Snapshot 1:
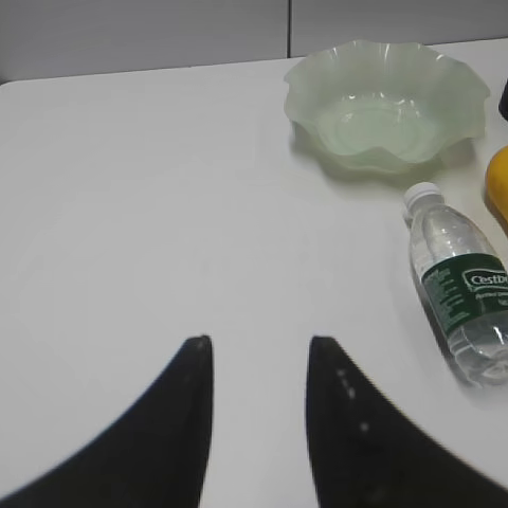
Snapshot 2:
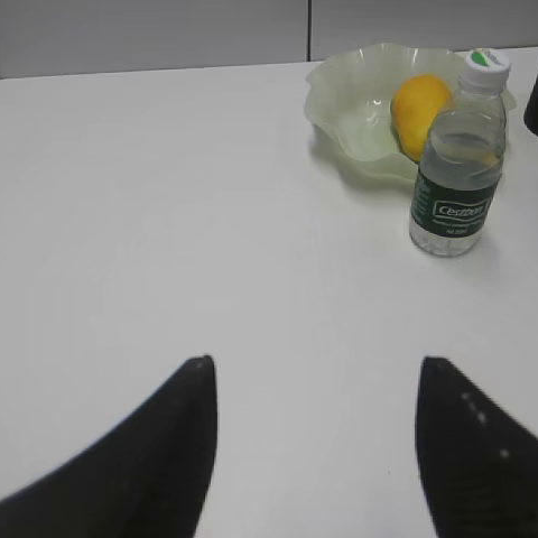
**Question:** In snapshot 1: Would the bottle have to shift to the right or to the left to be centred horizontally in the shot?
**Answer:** left

